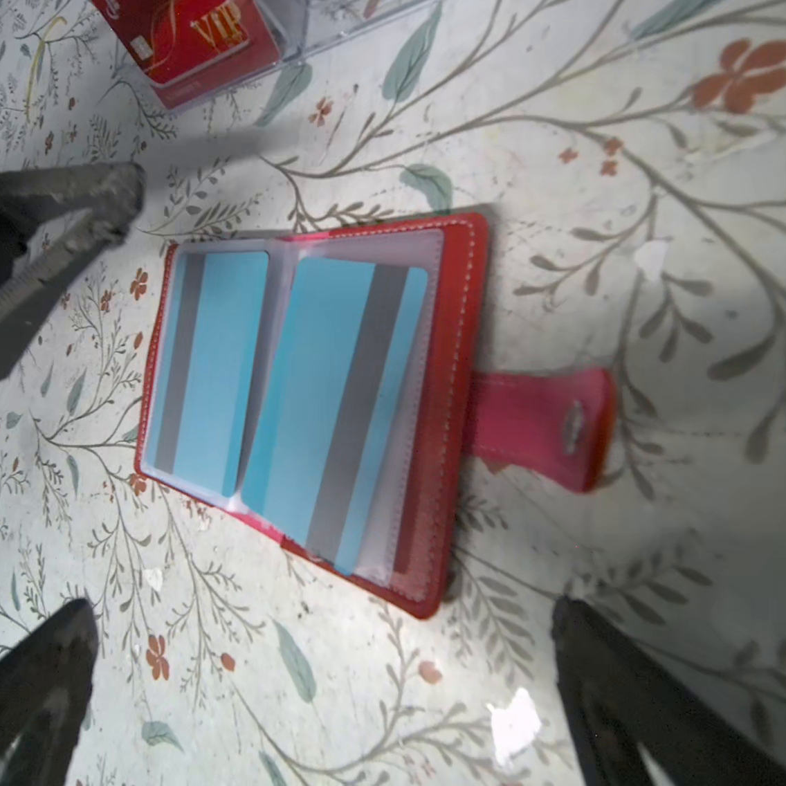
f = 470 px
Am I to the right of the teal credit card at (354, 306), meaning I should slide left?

No.

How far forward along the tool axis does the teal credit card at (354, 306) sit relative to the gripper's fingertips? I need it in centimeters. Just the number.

7.8

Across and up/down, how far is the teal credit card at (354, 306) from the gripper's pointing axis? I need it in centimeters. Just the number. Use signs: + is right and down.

[1.0, -3.5]

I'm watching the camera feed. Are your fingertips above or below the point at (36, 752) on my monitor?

Above.

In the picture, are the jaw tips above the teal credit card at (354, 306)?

No.

